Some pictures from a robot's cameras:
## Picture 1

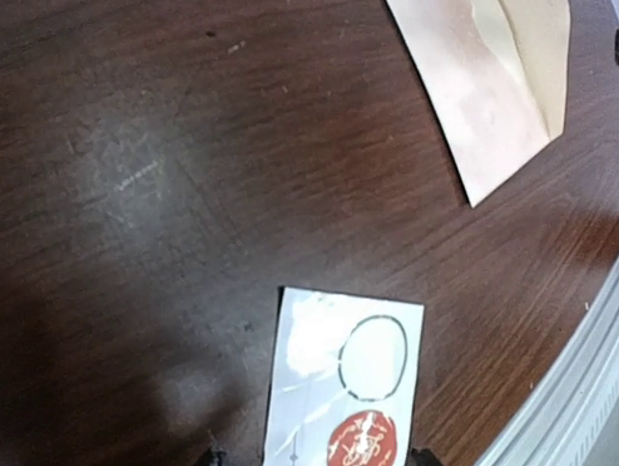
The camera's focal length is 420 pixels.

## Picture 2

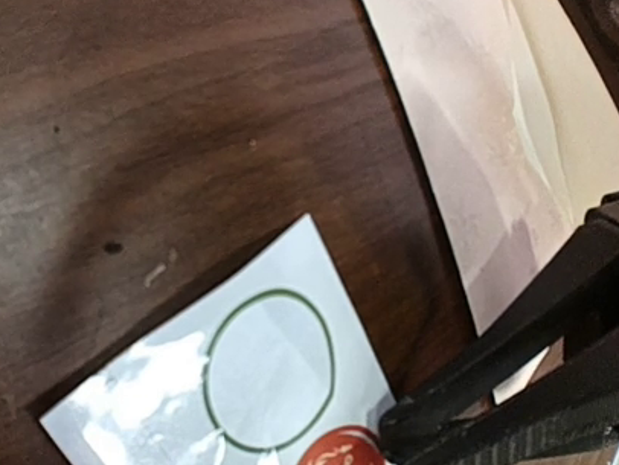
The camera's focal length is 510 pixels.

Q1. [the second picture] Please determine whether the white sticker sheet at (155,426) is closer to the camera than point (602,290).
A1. yes

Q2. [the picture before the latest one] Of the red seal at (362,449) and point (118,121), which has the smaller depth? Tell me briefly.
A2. Point (118,121) sits closer.

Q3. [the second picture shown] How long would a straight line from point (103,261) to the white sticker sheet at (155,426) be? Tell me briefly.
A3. That's roughly 0.029 metres.

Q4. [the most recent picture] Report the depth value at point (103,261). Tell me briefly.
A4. 0.078 metres or so.

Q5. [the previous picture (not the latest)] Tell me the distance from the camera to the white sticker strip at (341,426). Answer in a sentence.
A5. The camera is 0.139 metres from the white sticker strip at (341,426).

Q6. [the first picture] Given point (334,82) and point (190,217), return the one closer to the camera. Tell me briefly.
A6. Closer: point (190,217)

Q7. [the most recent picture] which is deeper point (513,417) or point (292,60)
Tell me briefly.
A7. It's point (292,60).

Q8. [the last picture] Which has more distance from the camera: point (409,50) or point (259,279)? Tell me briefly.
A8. Probably point (409,50).

